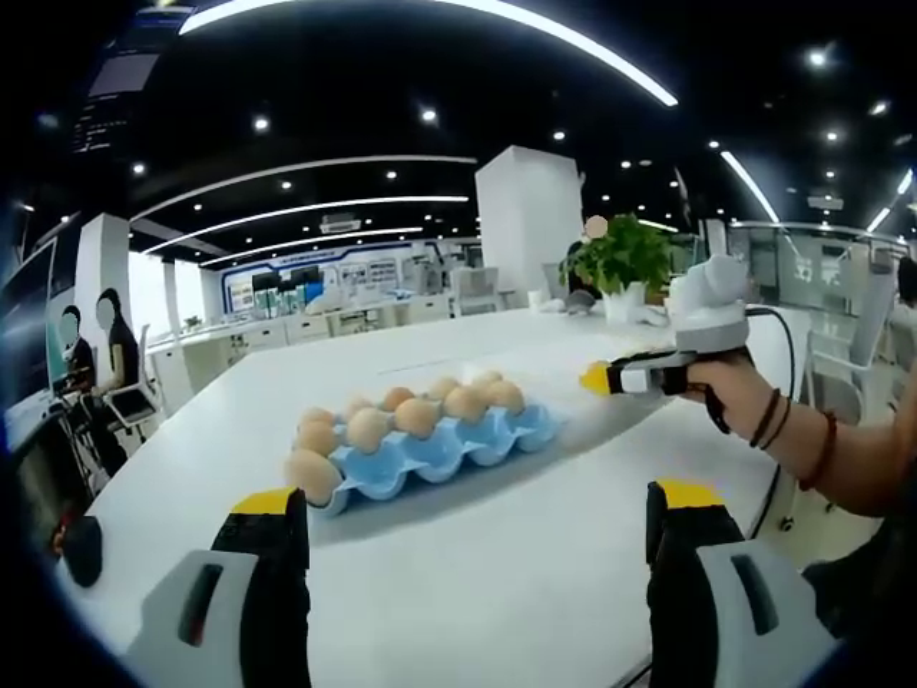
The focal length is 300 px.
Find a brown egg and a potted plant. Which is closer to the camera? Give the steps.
Brown egg: at (416, 416), depth ≈ 25.8 cm
Potted plant: at (622, 258), depth ≈ 77.2 cm
Depths: 25.8 < 77.2
Closer: brown egg
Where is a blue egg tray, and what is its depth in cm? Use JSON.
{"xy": [505, 429], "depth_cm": 26.2}
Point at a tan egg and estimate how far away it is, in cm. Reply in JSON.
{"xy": [310, 472], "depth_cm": 18.0}
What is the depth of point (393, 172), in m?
4.20
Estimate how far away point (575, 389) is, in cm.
41.4
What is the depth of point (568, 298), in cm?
111.9
